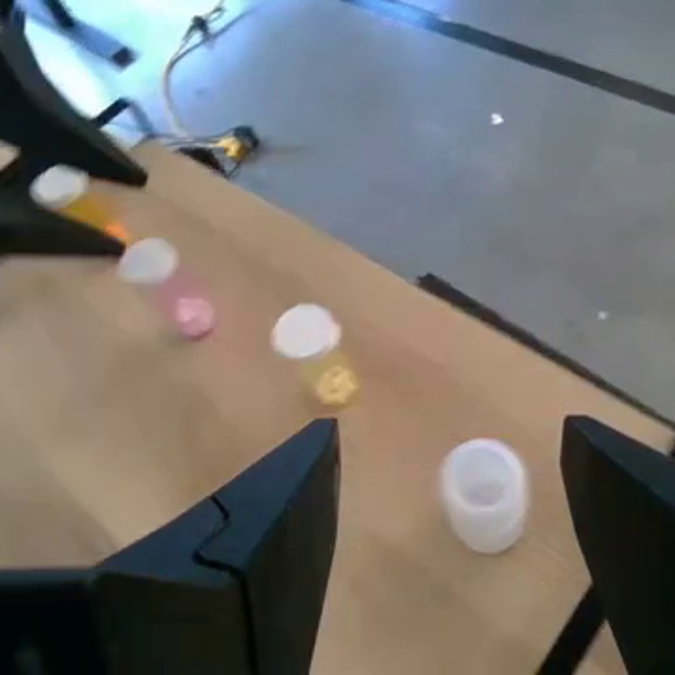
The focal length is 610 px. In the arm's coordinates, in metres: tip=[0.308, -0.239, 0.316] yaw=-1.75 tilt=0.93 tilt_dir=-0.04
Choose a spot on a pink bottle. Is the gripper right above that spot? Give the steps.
Pink bottle: at (180, 304)
Going straight down, the gripper lands at: (500, 597)
Gap right in the image: about -0.166 m
Gap up in the image: about 0.152 m
Image right, in the arm's axes = (cos(yaw), sin(yaw)) = (cos(-1.75), sin(-1.75)) = (-0.178, -0.984)
Image up, in the arm's axes = (-sin(yaw), cos(yaw)) = (0.984, -0.178)
Move = gap right * image right + gap up * image up = -0.166 * (-0.178, -0.984) + 0.152 * (0.984, -0.178) = (0.179, 0.136) m
New position = tip + move = (0.308, -0.239) + (0.179, 0.136) = (0.487, -0.103) m
Length of the move = sqrt(0.179^2 + 0.136^2) = 0.225 m
Lined up (within 0.02 m)? 0.225 >= 0.02, so no
